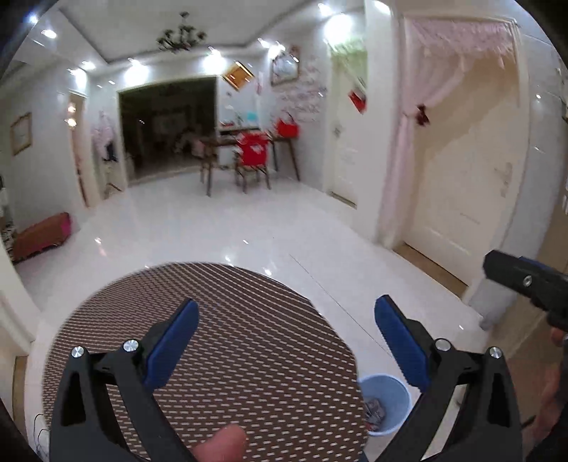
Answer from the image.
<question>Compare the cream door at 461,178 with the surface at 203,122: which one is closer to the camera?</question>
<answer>the cream door at 461,178</answer>
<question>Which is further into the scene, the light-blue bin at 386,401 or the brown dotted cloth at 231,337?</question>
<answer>the light-blue bin</answer>
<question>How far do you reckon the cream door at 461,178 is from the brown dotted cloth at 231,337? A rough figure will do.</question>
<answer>1.8 metres</answer>
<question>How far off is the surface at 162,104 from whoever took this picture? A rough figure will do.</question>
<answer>3.4 metres</answer>
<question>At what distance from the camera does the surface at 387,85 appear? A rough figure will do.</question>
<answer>1.2 metres</answer>
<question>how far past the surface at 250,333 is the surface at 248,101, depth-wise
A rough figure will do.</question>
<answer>3.5 metres</answer>
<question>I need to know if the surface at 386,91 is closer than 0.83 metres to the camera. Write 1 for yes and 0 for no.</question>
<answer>0</answer>
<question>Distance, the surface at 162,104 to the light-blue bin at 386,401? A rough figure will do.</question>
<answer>5.3 metres</answer>
